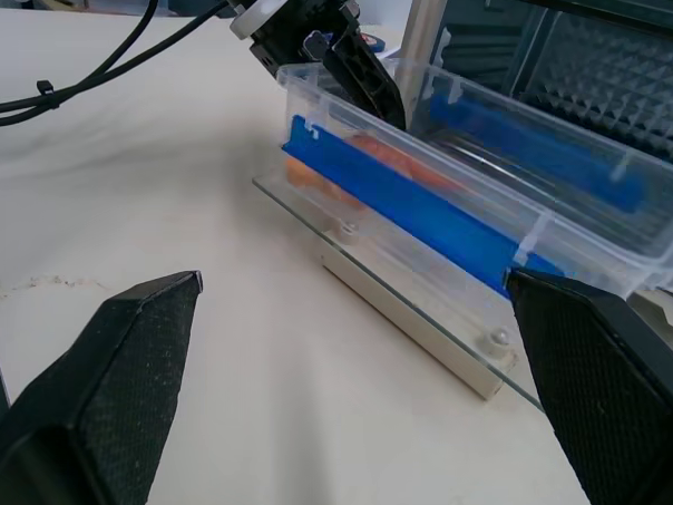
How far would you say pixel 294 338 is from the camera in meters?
0.22

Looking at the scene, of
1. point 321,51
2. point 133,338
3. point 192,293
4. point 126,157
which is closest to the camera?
point 133,338

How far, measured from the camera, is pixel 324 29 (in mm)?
238

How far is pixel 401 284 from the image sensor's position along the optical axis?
238 millimetres

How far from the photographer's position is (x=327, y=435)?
0.18 metres

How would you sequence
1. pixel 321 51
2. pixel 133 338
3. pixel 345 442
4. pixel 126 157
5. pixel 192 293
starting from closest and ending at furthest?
pixel 133 338
pixel 192 293
pixel 345 442
pixel 321 51
pixel 126 157

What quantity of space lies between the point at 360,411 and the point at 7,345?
157 mm

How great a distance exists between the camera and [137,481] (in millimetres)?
66

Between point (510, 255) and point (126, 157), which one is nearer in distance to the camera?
point (510, 255)

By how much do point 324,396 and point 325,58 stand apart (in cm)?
17.4

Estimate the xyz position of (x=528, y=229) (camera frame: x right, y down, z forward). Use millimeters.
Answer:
(75, -9, 172)

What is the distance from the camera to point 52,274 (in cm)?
22.9

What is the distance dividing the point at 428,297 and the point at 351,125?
9.7 centimetres

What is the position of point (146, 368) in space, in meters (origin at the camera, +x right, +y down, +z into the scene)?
(-0.031, 0.019, 0.071)

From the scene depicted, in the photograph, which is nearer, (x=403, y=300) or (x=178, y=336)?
(x=178, y=336)

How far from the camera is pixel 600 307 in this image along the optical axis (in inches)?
2.79

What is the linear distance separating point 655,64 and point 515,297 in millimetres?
320

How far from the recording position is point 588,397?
0.07 m

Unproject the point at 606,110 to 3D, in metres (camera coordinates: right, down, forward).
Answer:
(0.214, -0.112, 0.347)

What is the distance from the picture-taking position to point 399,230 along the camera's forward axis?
0.836 ft

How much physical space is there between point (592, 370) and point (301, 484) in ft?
0.42

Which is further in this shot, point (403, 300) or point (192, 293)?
point (403, 300)

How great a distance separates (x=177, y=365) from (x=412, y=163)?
5.77 inches
